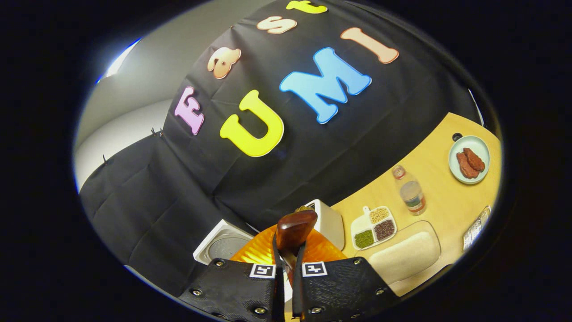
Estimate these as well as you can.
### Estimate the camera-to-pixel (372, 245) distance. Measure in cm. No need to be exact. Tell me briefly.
Estimated at 34cm.

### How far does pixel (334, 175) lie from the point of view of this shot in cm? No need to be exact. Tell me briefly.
68cm, roughly.

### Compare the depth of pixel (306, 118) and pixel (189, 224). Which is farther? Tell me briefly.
That would be pixel (189, 224).

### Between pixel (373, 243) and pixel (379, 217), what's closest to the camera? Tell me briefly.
Pretty sure it's pixel (373, 243).

